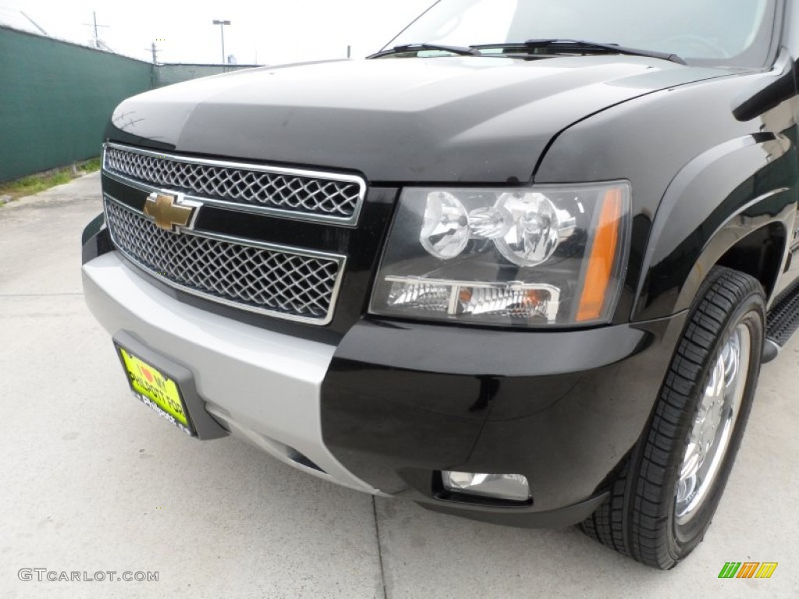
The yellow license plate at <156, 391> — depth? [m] 2.247m or so.
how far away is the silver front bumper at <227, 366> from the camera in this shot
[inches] The camera is 76.8in from the silver front bumper at <227, 366>.
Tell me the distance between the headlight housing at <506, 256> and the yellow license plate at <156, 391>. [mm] About 978mm apart.
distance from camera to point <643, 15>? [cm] Point <643, 15> sits about 265.3cm away.
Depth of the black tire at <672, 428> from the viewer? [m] Somewhere near 1.961m.
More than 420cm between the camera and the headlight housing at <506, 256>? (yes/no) no
